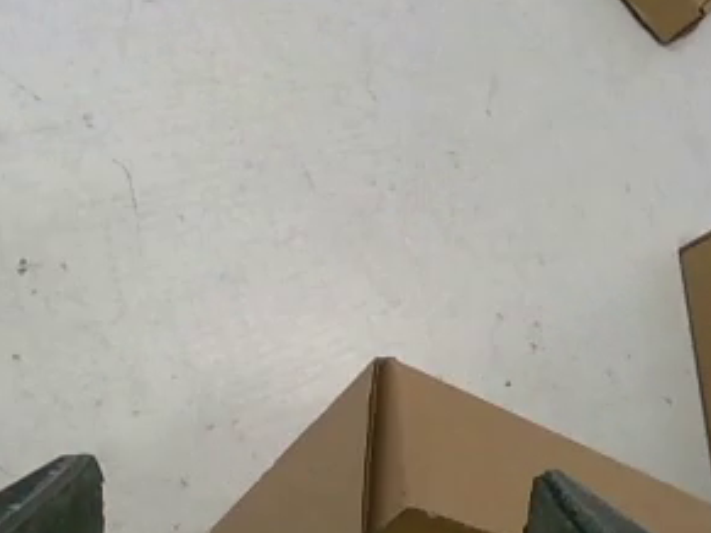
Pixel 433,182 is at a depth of 382mm.
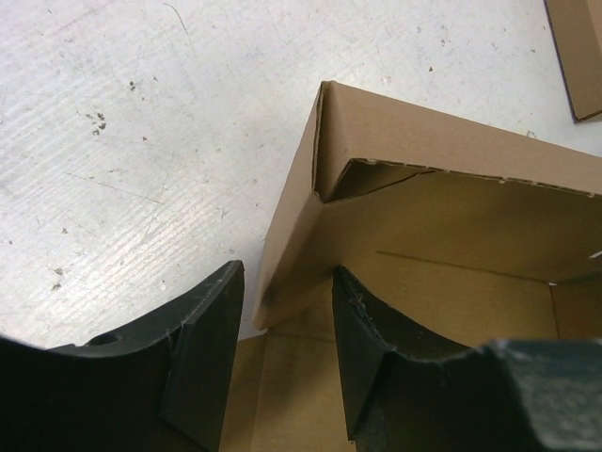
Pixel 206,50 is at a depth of 201mm.
